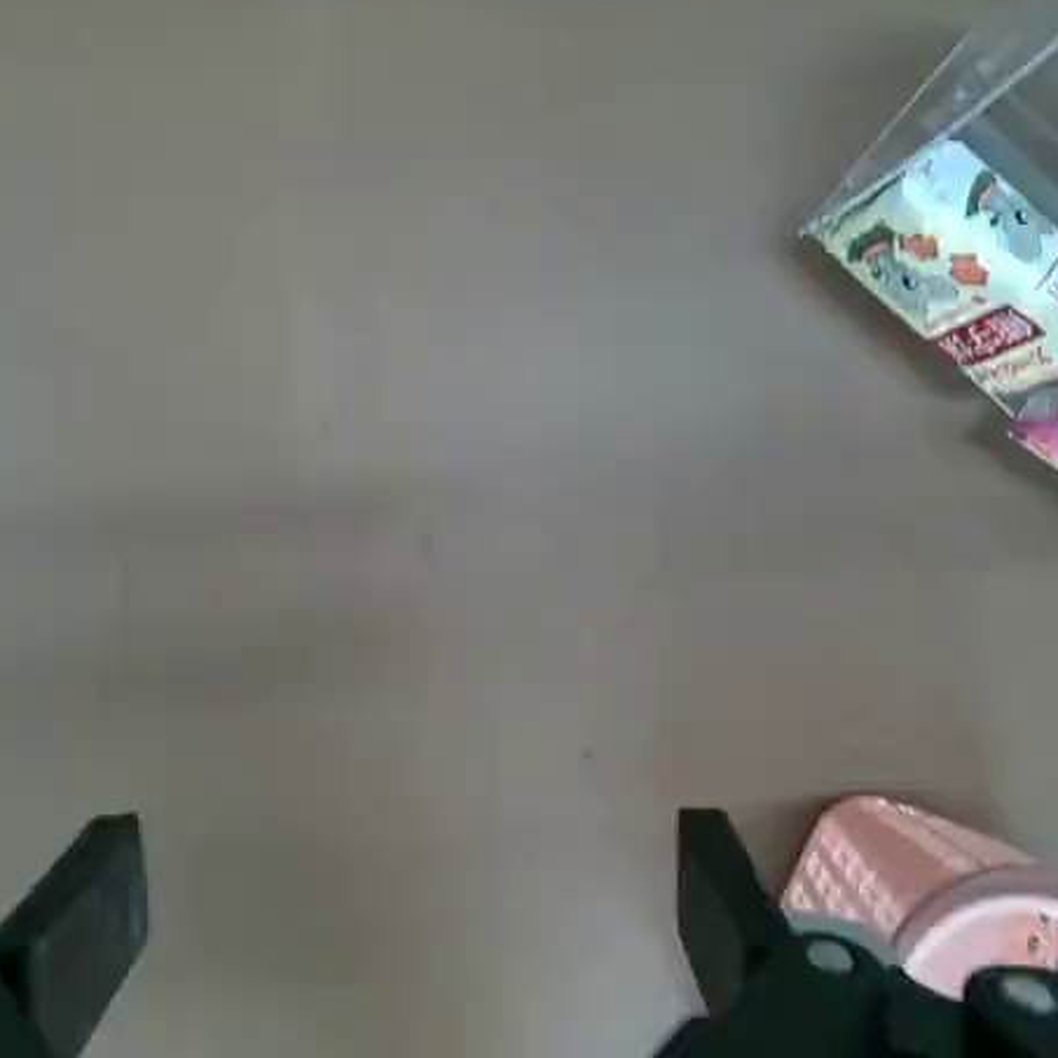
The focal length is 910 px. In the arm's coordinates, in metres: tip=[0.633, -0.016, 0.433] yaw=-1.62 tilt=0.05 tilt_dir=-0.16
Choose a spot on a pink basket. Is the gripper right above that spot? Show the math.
Pink basket: at (958, 900)
Spot straight below the gripper: (455, 539)
Gap right in the picture ≈ 0.248 m
Gap up in the picture ≈ -0.166 m
Picture right, in the arm's axes = (cos(yaw), sin(yaw)) = (cos(-1.62), sin(-1.62)) = (-0.049, -0.999)
Picture up, in the arm's axes = (-sin(yaw), cos(yaw)) = (0.999, -0.049)
Move = gap right × picture right + gap up × picture up = 0.248 × (-0.049, -0.999) + (-0.166) × (0.999, -0.049) = (-0.178, -0.240) m
Goal = tip + move = (0.633, -0.016) + (-0.178, -0.240) = (0.455, -0.256) m
Length of the move = √((-0.178)² + (-0.240)²) = 0.299 m
Lined up (within 0.02 m)? 0.299 ≥ 0.02, so no
